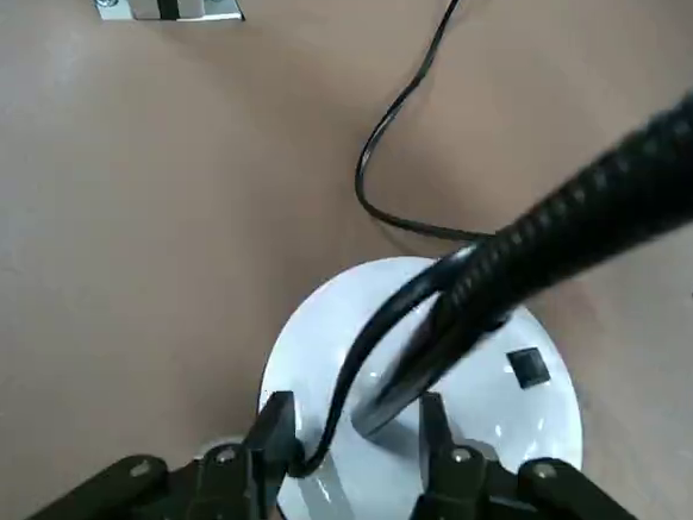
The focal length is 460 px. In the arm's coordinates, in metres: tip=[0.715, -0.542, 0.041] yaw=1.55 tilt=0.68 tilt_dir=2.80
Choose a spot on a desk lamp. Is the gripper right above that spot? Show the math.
Desk lamp: pixel (429, 377)
Spot straight below the gripper: (358, 414)
Offset right in the image ≈ 0.003 m
Offset up in the image ≈ -0.004 m
Image right, in the arm's axes = (cos(yaw), sin(yaw)) = (cos(1.55), sin(1.55)) = (0.021, 1.000)
Image up, in the arm's axes = (-sin(yaw), cos(yaw)) = (-1.000, 0.021)
Move = offset right × image right + offset up × image up = 0.003 × (0.021, 1.000) + (-0.004) × (-1.000, 0.021) = (0.004, 0.003) m
Target = tip + move = (0.715, -0.542) + (0.004, 0.003) = (0.719, -0.539) m
Length of the move = √(0.004² + 0.003²) = 0.005 m
Lined up (within 0.02 m)? 0.005 < 0.02, so yes
